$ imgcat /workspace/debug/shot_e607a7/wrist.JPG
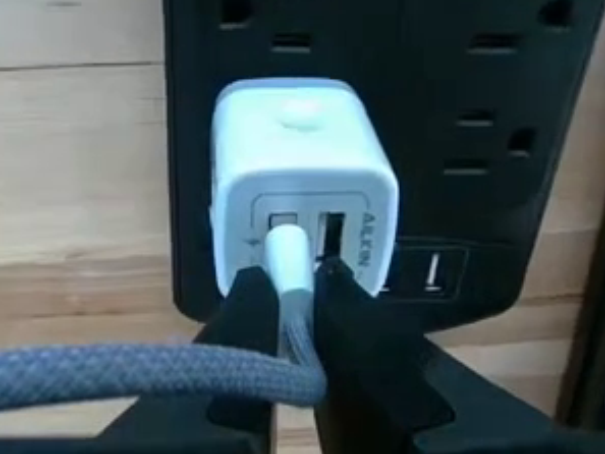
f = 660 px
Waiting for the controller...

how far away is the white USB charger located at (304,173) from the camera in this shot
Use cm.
12.2
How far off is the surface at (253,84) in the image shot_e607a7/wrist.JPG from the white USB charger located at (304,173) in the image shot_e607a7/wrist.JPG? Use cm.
3.5
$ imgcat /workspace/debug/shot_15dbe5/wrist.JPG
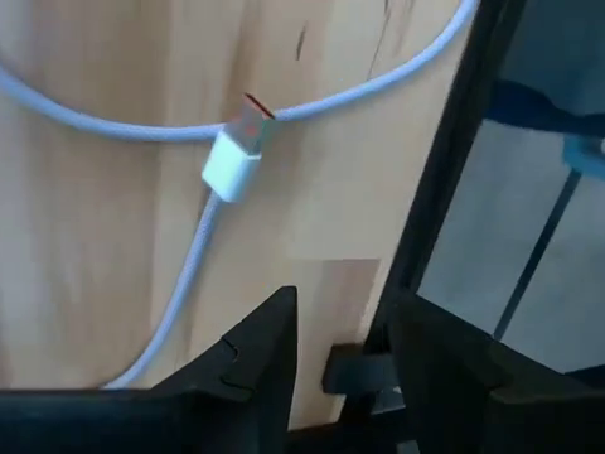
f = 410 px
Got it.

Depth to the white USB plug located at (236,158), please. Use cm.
12.8
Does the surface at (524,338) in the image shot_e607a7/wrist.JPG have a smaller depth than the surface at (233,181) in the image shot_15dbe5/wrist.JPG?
no
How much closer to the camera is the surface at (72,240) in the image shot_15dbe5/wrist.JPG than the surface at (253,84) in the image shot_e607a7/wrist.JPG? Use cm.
2.2
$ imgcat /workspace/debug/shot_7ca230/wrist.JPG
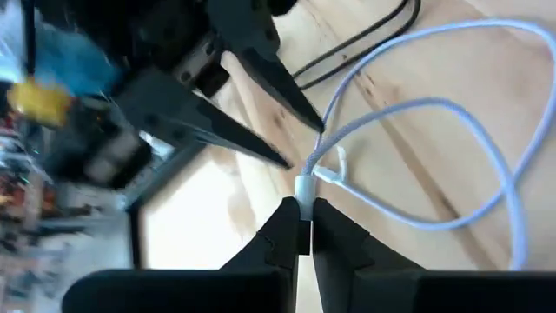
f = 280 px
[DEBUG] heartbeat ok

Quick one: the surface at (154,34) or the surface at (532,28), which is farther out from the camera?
surface at (532,28)
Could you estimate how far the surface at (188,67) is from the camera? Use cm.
15.9
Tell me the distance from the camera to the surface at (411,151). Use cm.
21.2
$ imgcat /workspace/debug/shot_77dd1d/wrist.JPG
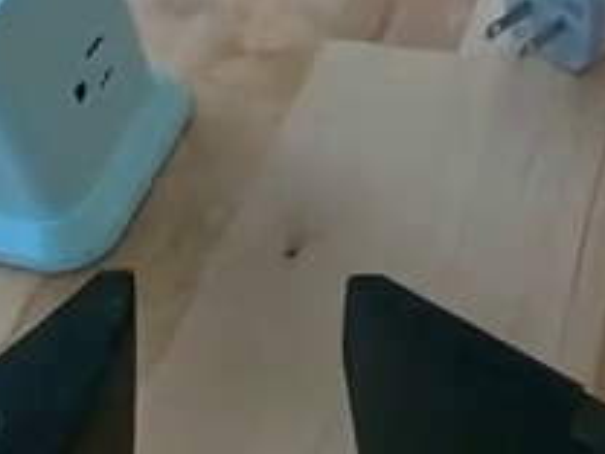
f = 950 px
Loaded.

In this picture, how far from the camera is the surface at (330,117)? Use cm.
30.0
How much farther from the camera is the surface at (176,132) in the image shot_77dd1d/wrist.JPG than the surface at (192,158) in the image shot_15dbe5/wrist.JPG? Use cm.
17.4
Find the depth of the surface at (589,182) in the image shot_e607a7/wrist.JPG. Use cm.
21.6
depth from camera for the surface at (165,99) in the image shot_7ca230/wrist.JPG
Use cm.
13.7
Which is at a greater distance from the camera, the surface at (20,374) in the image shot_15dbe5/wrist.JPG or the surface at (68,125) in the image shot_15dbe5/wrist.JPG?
surface at (20,374) in the image shot_15dbe5/wrist.JPG
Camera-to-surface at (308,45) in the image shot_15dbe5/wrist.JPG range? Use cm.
12.4
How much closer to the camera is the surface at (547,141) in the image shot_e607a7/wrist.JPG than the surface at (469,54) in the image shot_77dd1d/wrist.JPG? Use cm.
14.3
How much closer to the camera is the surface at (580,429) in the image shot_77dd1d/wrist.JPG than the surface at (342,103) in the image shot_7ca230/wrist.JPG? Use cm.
19.0
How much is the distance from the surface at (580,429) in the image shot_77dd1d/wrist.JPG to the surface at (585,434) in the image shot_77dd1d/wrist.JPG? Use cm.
0.1
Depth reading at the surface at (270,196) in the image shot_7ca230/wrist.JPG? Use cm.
31.3
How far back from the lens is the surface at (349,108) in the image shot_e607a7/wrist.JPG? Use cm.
14.0
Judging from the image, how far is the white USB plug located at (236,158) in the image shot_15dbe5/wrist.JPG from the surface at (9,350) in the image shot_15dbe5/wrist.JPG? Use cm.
9.8
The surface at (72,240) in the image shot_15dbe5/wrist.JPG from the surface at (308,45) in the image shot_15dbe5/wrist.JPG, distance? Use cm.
9.3
